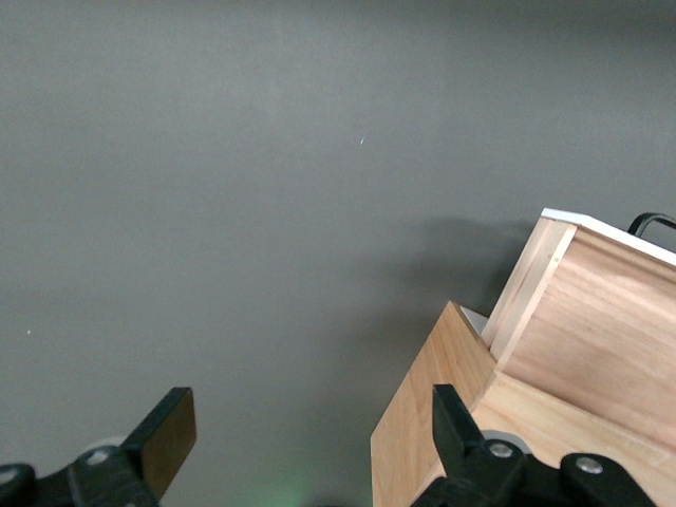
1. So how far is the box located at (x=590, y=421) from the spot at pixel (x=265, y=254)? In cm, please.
43.0 centimetres
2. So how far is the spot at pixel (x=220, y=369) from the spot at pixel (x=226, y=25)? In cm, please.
48.3 centimetres
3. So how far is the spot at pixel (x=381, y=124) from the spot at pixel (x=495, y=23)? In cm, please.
18.1 centimetres
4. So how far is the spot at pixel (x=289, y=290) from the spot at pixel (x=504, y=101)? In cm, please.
38.4 centimetres
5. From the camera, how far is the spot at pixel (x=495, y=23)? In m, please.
0.498 metres
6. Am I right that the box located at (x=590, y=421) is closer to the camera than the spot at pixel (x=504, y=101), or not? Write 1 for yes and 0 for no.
1
